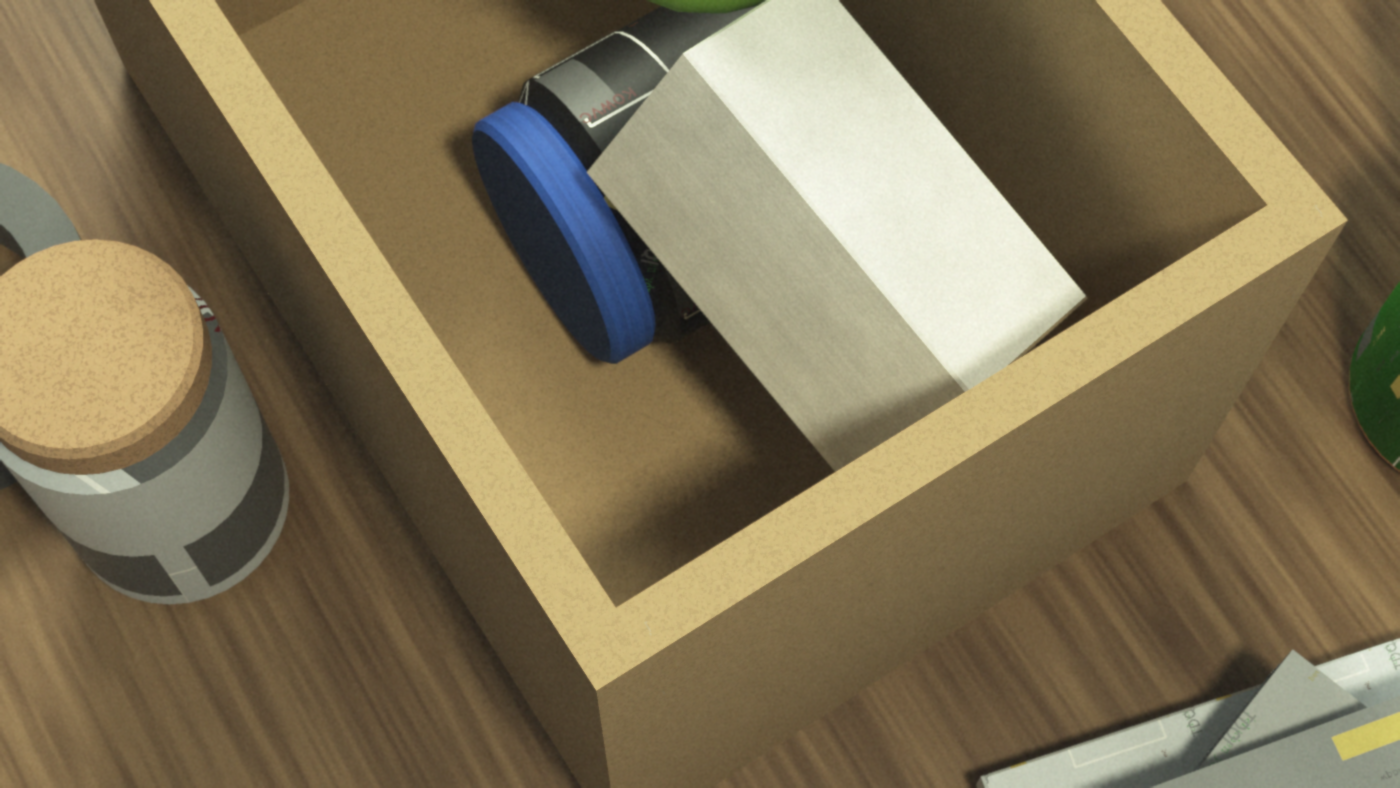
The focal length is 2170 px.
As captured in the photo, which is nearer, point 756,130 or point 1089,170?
point 756,130

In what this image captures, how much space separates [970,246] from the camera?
529mm

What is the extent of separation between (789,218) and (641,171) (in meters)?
0.048

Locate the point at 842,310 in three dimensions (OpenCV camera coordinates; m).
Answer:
(0.035, -0.020, 0.525)

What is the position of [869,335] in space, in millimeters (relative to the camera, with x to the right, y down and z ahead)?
(41, -14, 523)

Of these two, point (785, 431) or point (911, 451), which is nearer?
point (911, 451)

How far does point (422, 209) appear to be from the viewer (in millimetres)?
676

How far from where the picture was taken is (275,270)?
1.966ft

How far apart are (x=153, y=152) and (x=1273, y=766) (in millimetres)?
386

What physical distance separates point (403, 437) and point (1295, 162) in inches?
8.65

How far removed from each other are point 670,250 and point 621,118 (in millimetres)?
52

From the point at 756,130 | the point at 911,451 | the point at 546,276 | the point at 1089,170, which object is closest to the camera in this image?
the point at 911,451

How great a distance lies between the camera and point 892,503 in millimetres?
462

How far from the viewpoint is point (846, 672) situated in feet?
1.920

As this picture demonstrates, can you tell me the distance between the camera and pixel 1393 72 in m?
0.701

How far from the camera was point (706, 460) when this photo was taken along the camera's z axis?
2.114 feet

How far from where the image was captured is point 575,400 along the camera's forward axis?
0.652m
